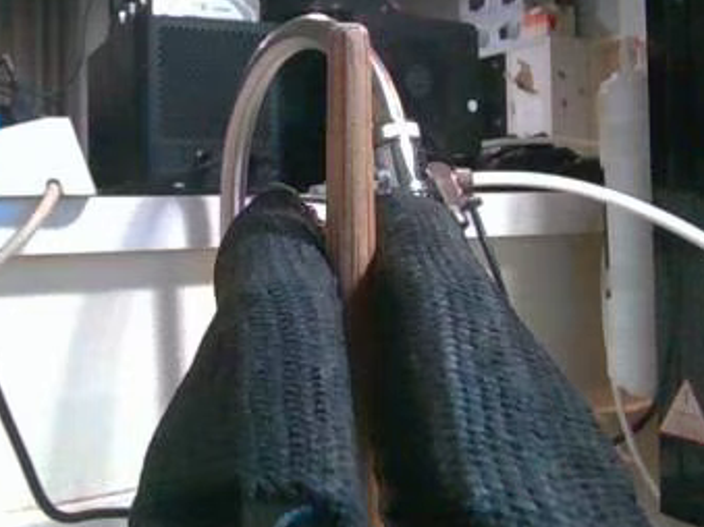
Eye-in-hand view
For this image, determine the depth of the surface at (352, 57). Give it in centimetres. 8.0
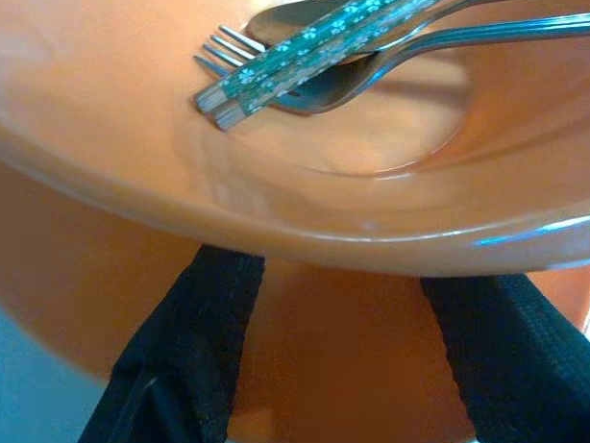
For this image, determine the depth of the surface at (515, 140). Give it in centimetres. 9.8
